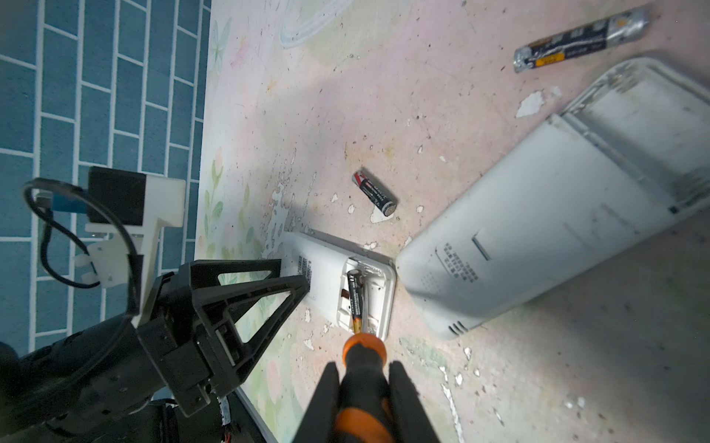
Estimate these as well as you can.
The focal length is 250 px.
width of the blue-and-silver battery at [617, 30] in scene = 0.011m
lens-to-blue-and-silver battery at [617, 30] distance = 0.097m
